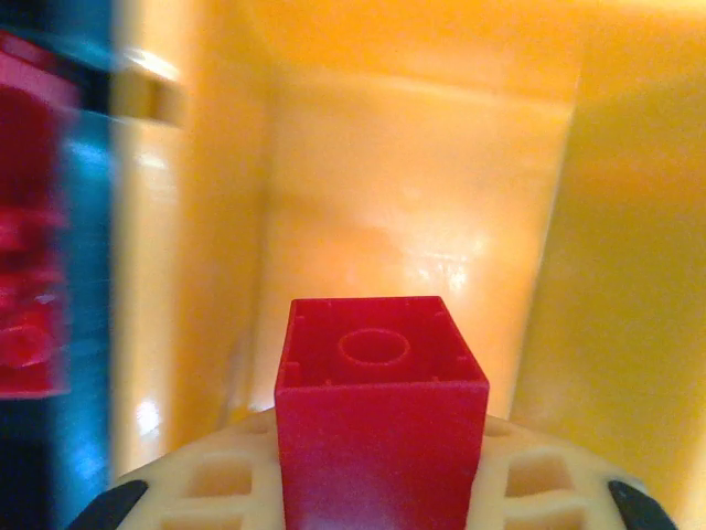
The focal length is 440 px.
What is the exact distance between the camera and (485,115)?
13.9cm

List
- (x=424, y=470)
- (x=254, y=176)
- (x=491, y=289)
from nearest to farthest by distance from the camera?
(x=424, y=470) → (x=254, y=176) → (x=491, y=289)

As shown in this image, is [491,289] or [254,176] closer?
[254,176]

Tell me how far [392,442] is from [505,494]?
0.057ft

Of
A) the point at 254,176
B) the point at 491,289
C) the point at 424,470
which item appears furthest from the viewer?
the point at 491,289

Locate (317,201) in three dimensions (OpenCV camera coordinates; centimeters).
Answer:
(-1.2, -2.2, 14.4)

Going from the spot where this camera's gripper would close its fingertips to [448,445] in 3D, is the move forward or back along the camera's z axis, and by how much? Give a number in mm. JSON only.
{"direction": "back", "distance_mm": 30}

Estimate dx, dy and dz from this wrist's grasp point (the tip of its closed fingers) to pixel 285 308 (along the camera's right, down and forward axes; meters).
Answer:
(-0.024, -0.022, 0.059)

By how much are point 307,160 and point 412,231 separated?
4.2cm

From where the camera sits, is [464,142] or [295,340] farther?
[464,142]

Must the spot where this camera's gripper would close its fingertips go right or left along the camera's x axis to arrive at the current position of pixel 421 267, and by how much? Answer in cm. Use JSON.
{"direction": "right", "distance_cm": 2.3}

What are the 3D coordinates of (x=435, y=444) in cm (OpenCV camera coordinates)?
(1.2, 2.5, 6.3)

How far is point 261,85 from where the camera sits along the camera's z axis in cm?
13.1

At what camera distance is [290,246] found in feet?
0.48

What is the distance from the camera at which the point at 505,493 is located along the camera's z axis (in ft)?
0.20

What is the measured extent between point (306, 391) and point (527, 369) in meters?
0.12

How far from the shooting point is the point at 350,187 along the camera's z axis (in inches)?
5.63

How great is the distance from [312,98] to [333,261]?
0.05 metres

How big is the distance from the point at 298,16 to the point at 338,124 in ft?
0.11

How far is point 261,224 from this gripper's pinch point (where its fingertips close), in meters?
0.08

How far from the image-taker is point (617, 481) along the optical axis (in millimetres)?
61

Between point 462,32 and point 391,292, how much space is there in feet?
0.28

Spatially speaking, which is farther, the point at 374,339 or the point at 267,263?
the point at 267,263

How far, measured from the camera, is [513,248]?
15.1 centimetres

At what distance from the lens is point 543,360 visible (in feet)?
0.50

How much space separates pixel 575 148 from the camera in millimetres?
140

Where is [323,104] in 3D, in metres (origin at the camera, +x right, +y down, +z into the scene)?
(-0.009, -0.052, 0.137)
